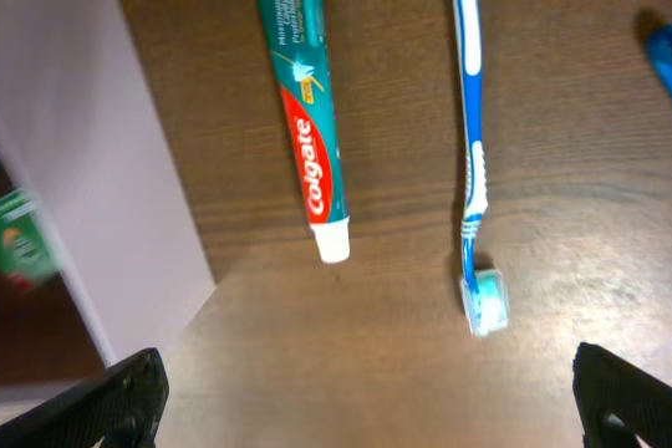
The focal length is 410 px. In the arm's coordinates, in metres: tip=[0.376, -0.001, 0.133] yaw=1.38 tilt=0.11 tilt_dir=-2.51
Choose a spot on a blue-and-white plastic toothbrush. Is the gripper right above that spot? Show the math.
Blue-and-white plastic toothbrush: pixel (482, 285)
Going straight down, the gripper lands at: (380, 199)
Offset right in the image ≈ 0.058 m
Offset up in the image ≈ -0.046 m
Image right, in the arm's axes = (cos(yaw), sin(yaw)) = (cos(1.38), sin(1.38)) = (0.190, 0.982)
Image up, in the arm's axes = (-sin(yaw), cos(yaw)) = (-0.982, 0.190)
Move = offset right × image right + offset up × image up = 0.058 × (0.190, 0.982) + (-0.046) × (-0.982, 0.190) = (0.056, 0.048) m
Goal = tip + move = (0.376, -0.001) + (0.056, 0.048) = (0.432, 0.047) m
Length of the move = √(0.056² + 0.048²) = 0.074 m
Lined up (within 0.02 m)? 0.074 ≥ 0.02, so no
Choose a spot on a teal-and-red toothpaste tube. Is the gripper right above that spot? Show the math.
Teal-and-red toothpaste tube: pixel (316, 120)
Going straight down, the gripper lands at: (380, 199)
Offset right in the image ≈ -0.031 m
Offset up in the image ≈ 0.045 m
Image right, in the arm's axes = (cos(yaw), sin(yaw)) = (cos(1.38), sin(1.38)) = (0.190, 0.982)
Image up, in the arm's axes = (-sin(yaw), cos(yaw)) = (-0.982, 0.190)
Move = offset right × image right + offset up × image up = -0.031 × (0.190, 0.982) + 0.045 × (-0.982, 0.190) = (-0.050, -0.022) m
Goal = tip + move = (0.376, -0.001) + (-0.050, -0.022) = (0.326, -0.023) m
Length of the move = √((-0.050)² + (-0.022)²) = 0.055 m
Lined up (within 0.02 m)? 0.055 ≥ 0.02, so no
